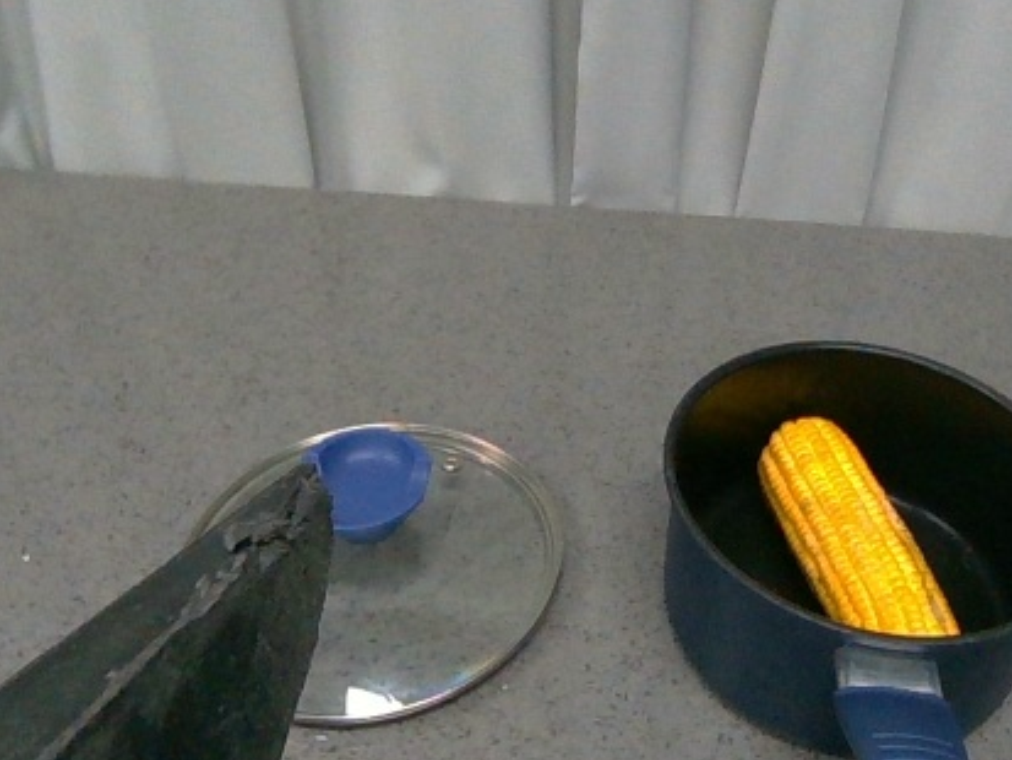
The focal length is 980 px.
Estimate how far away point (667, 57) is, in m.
0.665
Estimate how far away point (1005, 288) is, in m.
0.684
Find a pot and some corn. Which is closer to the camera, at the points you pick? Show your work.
Pot: at (988, 491), depth ≈ 44.2 cm
Corn: at (851, 540), depth ≈ 39.0 cm
Comparison: 39.0 < 44.2
Closer: corn
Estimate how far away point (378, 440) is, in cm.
43.2
